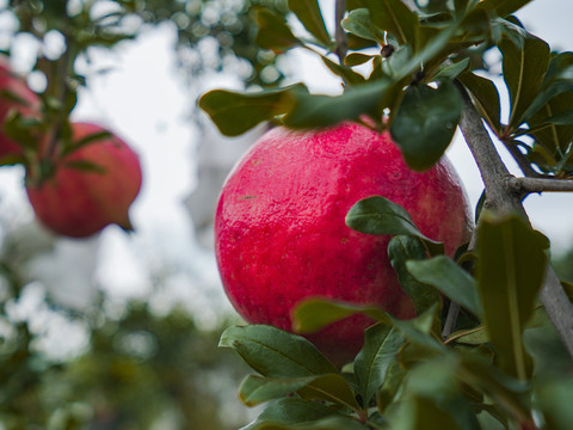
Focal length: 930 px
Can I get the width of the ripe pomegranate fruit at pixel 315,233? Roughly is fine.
~9 centimetres.
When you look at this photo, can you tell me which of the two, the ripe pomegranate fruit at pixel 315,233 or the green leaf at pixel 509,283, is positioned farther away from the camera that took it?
The ripe pomegranate fruit.
